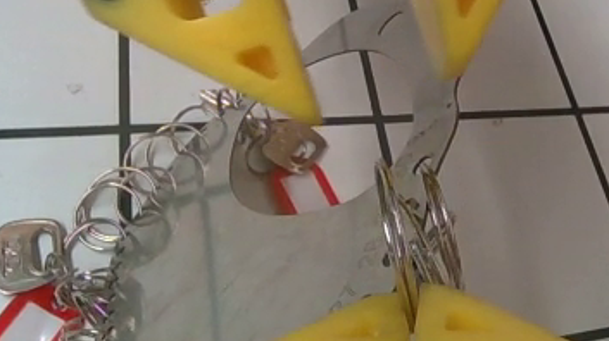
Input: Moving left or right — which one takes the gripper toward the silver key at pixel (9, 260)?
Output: left
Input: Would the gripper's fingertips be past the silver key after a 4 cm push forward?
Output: Nope.
